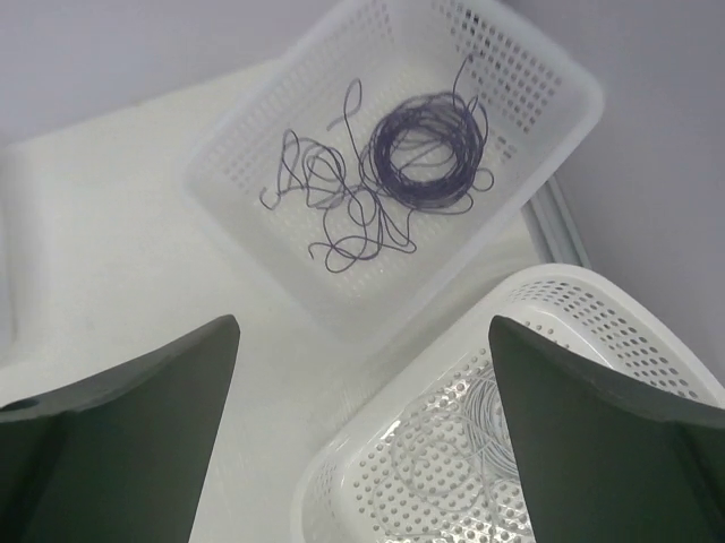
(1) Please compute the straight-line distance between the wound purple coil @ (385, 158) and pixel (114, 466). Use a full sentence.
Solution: A string stretched from the wound purple coil @ (385, 158) to pixel (114, 466) would measure 0.464 m.
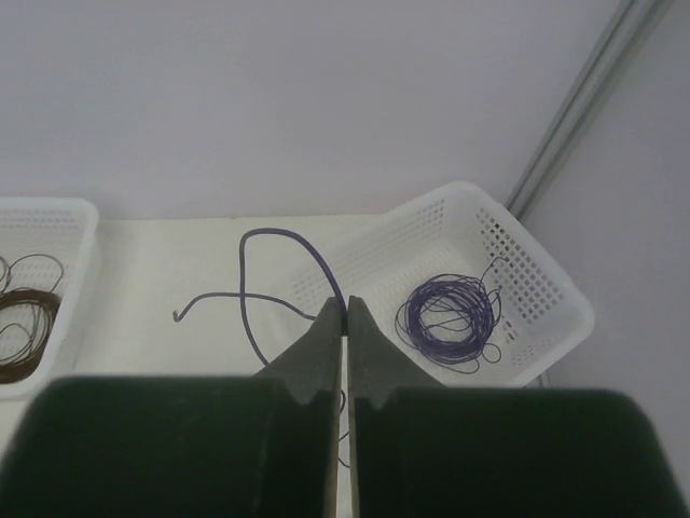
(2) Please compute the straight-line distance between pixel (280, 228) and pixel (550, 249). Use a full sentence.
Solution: A string stretched from pixel (280, 228) to pixel (550, 249) would measure 0.413 m.
